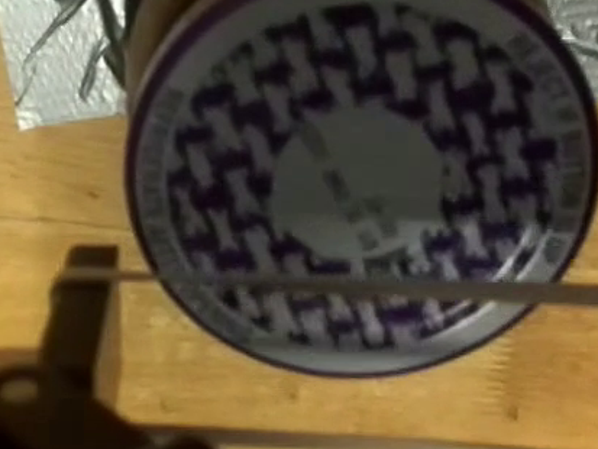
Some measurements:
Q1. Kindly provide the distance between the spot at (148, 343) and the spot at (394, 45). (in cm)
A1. Roughly 20.2 cm.

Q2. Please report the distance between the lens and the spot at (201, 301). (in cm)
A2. Maybe 15.7 cm.

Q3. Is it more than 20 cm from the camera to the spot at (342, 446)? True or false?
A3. True.

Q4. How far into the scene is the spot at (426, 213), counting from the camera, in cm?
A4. It's roughly 14.9 cm from the lens.

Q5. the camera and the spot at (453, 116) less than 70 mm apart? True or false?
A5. False.

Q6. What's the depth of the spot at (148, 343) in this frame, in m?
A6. About 0.321 m.

